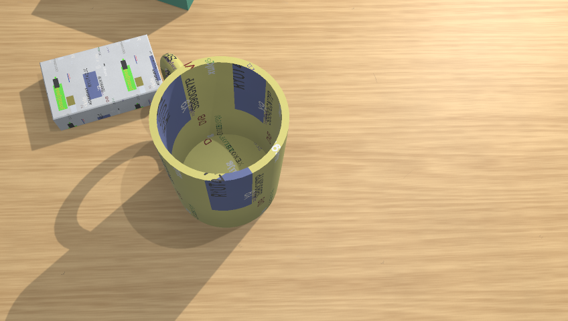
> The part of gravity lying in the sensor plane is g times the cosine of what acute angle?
68°.
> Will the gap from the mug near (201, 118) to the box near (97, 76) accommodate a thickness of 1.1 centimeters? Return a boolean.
True
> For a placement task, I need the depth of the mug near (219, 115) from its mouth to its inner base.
10.5 centimeters.
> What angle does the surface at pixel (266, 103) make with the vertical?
1°.
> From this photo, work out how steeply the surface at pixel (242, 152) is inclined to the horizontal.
0°.
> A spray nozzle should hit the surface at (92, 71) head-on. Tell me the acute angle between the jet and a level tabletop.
90°.
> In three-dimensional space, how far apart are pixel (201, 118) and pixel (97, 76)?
10.1 centimeters.
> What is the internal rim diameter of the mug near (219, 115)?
7.6 centimeters.
